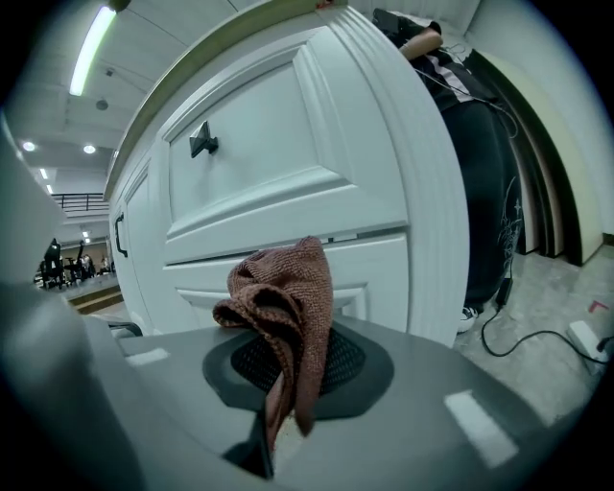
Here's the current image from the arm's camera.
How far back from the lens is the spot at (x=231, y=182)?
roughly 115 millimetres
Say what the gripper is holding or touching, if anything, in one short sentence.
The gripper is holding a brown cloth.
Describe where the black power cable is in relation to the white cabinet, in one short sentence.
The black power cable is on the floor to the right of the white cabinet.
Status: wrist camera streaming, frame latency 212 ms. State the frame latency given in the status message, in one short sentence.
The frame latency is 212 ms.
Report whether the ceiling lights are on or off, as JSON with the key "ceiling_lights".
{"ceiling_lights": "on"}
